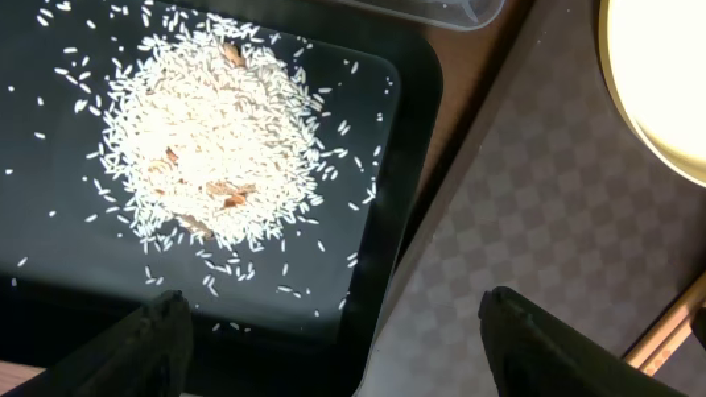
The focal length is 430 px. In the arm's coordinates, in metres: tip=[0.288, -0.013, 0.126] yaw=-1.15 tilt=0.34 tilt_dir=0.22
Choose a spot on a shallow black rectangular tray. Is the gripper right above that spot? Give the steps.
Shallow black rectangular tray: pixel (23, 323)
Where the gripper would land: (314, 192)
Offset right in the image ≈ -0.151 m
Offset up in the image ≈ -0.067 m
Image right, in the arm's axes = (cos(yaw), sin(yaw)) = (cos(-1.15), sin(-1.15)) = (0.408, -0.913)
Image up, in the arm's axes = (-sin(yaw), cos(yaw)) = (0.913, 0.408)
Move = offset right × image right + offset up × image up = -0.151 × (0.408, -0.913) + (-0.067) × (0.913, 0.408) = (-0.123, 0.111) m
Goal = tip + move = (0.288, -0.013) + (-0.123, 0.111) = (0.165, 0.098) m
Distance to move = √((-0.123)² + 0.111²) = 0.166 m
Lined up (within 0.02 m)? 0.166 ≥ 0.02, so no
